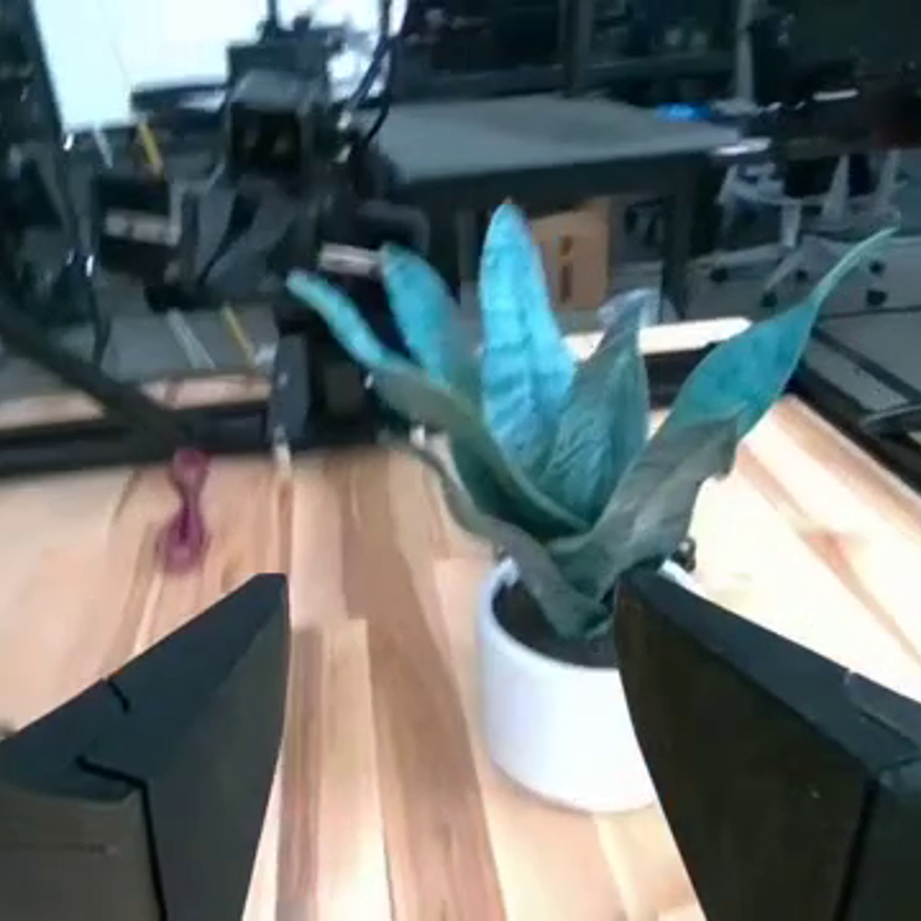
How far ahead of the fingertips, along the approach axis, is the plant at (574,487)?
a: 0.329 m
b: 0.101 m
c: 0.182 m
c: 0.182 m
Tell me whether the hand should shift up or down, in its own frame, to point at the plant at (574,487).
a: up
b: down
b: down
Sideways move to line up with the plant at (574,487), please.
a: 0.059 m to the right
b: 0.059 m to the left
a: 0.059 m to the right
